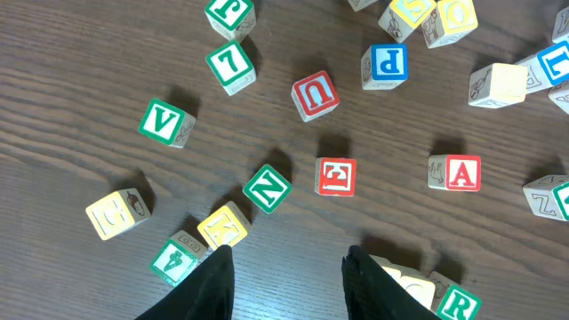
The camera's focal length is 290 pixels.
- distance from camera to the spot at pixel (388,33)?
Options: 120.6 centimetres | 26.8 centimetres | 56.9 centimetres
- 26.8 centimetres
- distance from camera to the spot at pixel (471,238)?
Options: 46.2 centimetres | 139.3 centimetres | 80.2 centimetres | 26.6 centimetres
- 26.6 centimetres
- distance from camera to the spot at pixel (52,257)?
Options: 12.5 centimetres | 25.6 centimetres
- 25.6 centimetres
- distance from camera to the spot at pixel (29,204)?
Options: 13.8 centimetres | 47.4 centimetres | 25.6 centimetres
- 25.6 centimetres
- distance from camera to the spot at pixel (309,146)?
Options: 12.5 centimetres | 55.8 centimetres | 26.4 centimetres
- 26.4 centimetres
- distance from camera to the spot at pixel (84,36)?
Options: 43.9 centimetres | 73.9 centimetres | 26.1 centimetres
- 26.1 centimetres
